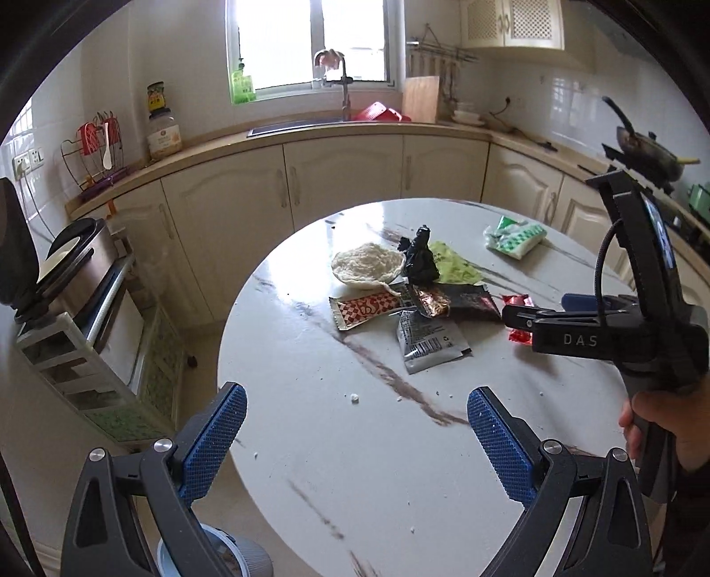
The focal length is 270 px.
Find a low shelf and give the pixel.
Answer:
(89, 346)

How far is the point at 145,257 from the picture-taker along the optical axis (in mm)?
775

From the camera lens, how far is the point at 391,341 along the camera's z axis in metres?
0.227

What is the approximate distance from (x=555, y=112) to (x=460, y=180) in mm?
806

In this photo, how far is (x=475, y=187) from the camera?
1044 mm

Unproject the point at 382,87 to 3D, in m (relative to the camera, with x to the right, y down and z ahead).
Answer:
(0.149, -1.170, 1.138)

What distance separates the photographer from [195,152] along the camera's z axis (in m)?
0.692

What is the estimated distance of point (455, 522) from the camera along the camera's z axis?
0.123 m

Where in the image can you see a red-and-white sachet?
[366, 311]

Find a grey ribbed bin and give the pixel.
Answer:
[242, 559]

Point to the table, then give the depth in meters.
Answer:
(311, 466), 0.155 meters

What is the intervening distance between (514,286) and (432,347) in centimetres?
14.1

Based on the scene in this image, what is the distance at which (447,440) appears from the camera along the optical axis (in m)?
0.164

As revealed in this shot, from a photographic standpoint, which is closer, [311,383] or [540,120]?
[311,383]

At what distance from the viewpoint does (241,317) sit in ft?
0.834

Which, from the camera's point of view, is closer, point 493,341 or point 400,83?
point 493,341

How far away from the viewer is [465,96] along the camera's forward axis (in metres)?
1.191

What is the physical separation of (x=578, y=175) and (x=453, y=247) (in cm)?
71.1

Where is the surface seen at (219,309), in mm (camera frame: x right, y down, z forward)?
(-543, -5, 1052)

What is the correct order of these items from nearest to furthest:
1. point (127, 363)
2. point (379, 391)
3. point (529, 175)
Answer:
1. point (379, 391)
2. point (127, 363)
3. point (529, 175)

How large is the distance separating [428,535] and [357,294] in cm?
20.9
